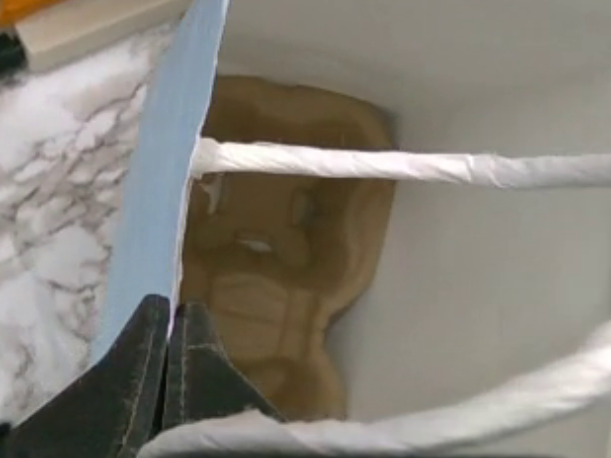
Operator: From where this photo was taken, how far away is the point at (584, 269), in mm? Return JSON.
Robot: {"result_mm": 216}
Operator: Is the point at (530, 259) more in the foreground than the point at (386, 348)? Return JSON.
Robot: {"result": true}
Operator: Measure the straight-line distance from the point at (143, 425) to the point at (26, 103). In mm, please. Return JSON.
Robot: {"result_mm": 435}
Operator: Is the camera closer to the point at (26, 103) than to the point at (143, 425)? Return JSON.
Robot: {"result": false}
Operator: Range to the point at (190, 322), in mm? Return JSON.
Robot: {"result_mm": 126}
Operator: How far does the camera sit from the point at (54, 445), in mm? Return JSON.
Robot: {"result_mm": 78}
